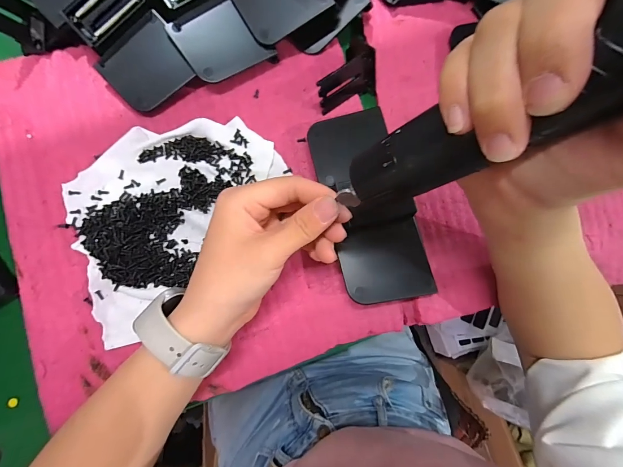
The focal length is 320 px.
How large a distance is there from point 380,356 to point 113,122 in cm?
44.1

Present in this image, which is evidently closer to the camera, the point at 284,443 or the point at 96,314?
the point at 96,314

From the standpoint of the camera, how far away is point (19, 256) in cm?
26.8

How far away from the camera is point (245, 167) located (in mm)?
279

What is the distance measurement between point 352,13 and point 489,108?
0.243 meters

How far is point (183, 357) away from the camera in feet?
0.637

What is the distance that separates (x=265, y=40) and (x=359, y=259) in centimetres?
20.5

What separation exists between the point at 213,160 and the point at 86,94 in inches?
5.08

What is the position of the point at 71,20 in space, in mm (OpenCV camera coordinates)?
(-194, -173, 269)

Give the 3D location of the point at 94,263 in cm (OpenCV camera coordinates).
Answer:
(-17.5, 2.5, 26.3)

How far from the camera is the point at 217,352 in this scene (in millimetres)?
208

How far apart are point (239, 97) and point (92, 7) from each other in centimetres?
13.1

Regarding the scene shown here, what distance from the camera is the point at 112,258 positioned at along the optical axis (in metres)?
0.256

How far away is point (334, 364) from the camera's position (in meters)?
0.462

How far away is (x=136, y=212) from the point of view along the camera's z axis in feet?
0.875

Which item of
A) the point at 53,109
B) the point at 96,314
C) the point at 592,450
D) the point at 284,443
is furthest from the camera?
the point at 284,443

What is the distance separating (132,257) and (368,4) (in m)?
0.299

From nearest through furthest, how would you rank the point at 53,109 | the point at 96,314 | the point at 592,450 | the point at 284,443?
the point at 592,450 < the point at 96,314 < the point at 53,109 < the point at 284,443

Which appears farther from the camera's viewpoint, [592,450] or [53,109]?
[53,109]

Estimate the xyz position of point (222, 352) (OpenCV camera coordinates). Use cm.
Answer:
(-5.9, 8.0, 21.3)

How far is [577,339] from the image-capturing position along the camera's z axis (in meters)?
0.229

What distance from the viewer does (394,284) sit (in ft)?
0.827

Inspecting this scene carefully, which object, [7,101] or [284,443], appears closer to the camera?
[7,101]
